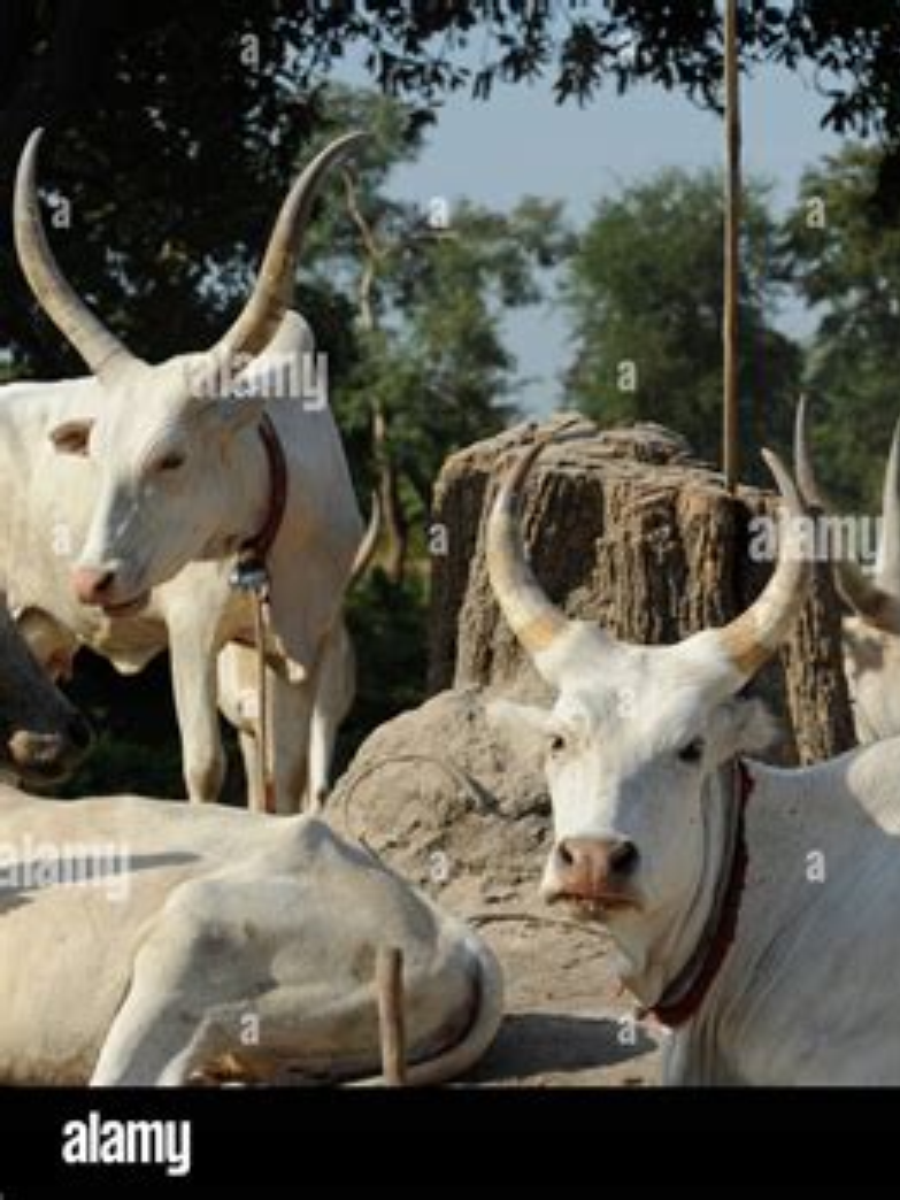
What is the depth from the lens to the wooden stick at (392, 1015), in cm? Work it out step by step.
Opposite edges: (389, 946), (393, 1086)
Actual size across the line of sight ≈ 25.1 cm
Size in the image = √((393 - 389)² + (1086 - 946)²) = 140 px
Focal length ≈ 3620 px
Distance = focal length × actual size / size in the image = 3620 × 25.1 / 140 = 649.0 cm
